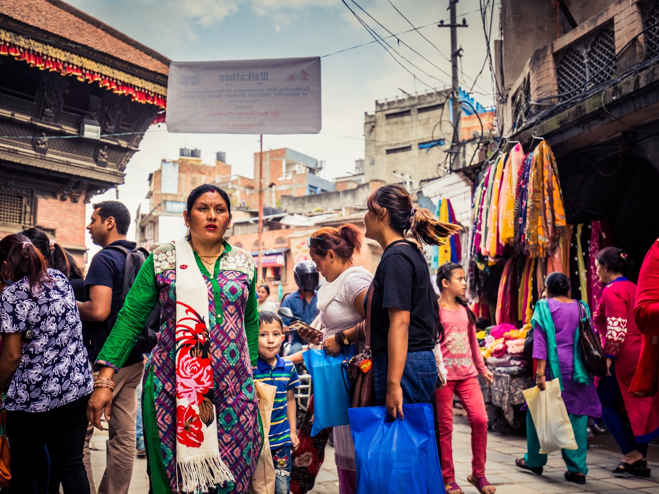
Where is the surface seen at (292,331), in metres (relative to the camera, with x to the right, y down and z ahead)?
(-0.41, 0.94, 5.65)

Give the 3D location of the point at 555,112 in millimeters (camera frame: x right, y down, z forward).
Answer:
(3126, -1868, 7164)

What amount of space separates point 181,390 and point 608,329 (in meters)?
4.17

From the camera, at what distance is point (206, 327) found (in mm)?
2233

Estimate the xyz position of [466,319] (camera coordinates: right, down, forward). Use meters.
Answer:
(1.26, 0.66, 4.72)

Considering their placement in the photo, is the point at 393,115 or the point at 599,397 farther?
the point at 393,115

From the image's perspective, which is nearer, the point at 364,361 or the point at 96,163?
the point at 364,361

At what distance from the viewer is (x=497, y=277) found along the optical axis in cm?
862

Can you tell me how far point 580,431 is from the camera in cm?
453

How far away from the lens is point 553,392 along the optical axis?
4.45 meters

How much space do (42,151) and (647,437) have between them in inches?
541

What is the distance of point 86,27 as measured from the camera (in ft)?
42.6

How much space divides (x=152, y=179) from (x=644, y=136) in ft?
144

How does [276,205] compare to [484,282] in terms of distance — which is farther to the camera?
[276,205]

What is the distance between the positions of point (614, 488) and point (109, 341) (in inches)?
160

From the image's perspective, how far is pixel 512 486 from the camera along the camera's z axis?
418cm

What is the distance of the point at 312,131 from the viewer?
7.21 meters

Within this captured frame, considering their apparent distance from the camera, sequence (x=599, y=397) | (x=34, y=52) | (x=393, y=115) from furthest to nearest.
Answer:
1. (x=393, y=115)
2. (x=34, y=52)
3. (x=599, y=397)

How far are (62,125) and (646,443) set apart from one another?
547 inches

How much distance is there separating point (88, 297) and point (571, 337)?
4.06 meters

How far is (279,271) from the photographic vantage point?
103 feet

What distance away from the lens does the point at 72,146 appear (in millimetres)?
13546

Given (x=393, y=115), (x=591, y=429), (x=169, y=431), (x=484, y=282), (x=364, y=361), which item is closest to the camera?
(x=169, y=431)
